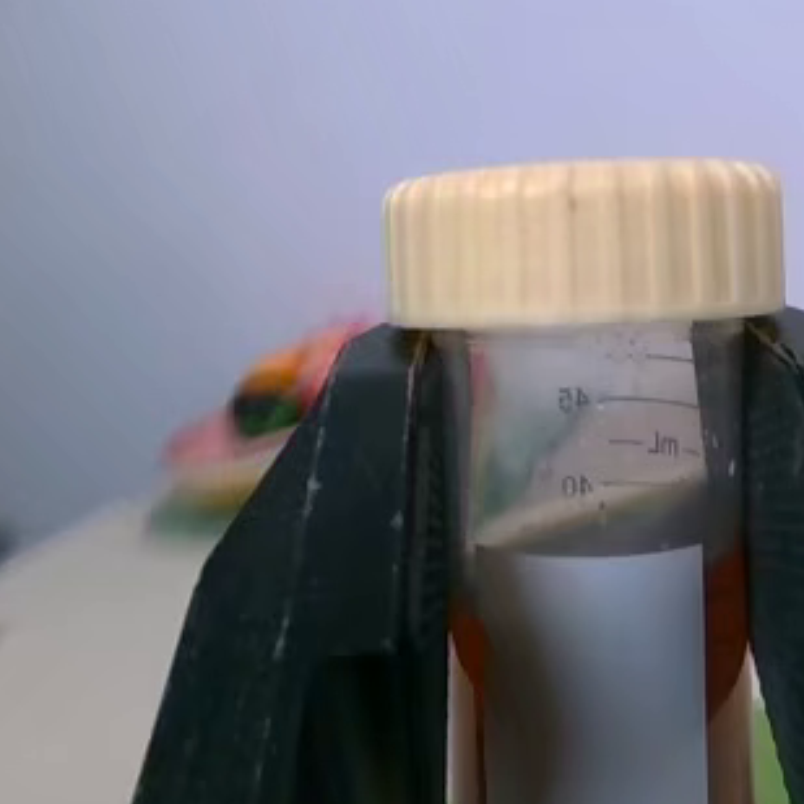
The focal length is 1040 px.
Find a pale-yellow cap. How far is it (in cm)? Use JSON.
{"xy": [584, 243], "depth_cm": 7.7}
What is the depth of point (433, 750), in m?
0.07
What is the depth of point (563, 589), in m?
0.08
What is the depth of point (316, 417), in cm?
7.5
